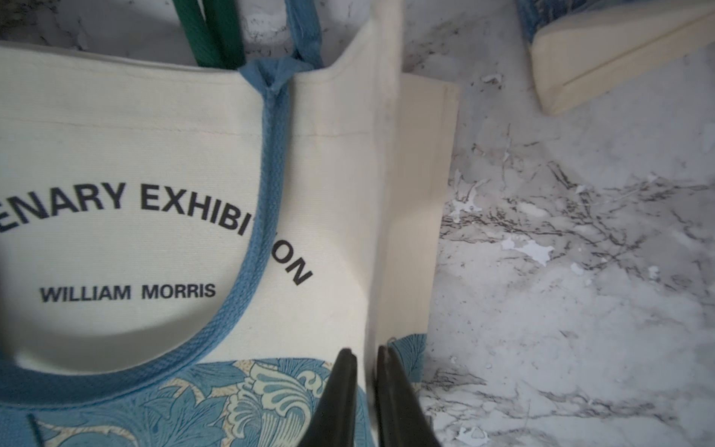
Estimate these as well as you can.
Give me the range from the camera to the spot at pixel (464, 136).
0.150 metres.
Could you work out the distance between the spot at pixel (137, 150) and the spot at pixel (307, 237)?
0.104 metres.
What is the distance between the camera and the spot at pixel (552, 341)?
0.181 metres.
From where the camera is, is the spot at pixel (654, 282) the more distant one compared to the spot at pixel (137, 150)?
Yes.
